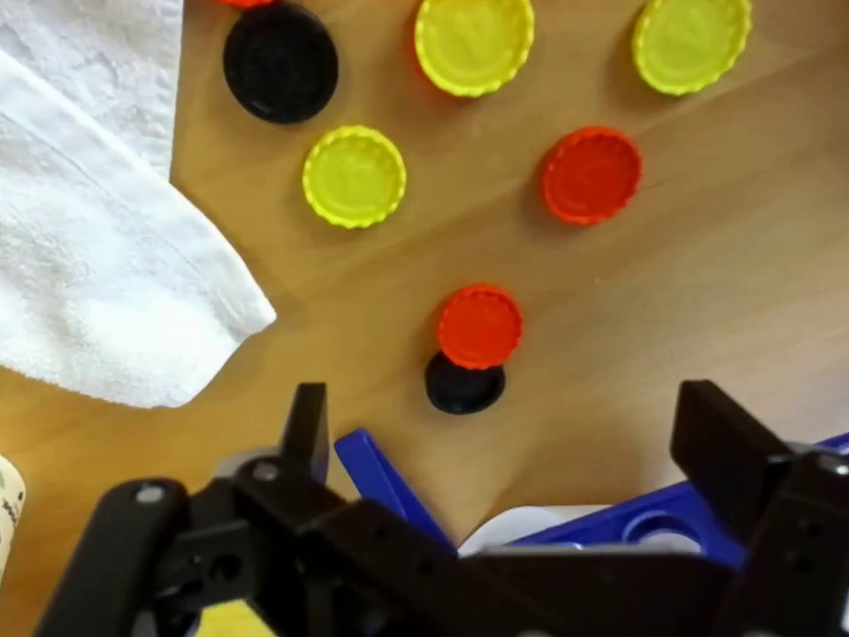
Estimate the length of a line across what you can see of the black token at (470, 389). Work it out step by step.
Real size ≈ 3.2 cm
Edge pixels: (425, 378), (499, 396)
Apparent size = √((499 − 425)² + (396 − 378)²) = 76 px
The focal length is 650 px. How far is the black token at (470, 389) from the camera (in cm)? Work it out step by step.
Distance from the camera = focal length × real size / apparent size = 650 × 3.2 / 76 = 27.4 cm
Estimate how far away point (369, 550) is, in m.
0.09
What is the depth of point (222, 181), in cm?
20.5
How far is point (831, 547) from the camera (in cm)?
8.7
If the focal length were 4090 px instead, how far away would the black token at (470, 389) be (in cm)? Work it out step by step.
Distance from the camera = focal length × real size / apparent size = 4090 × 3.2 / 76 = 172.2 cm
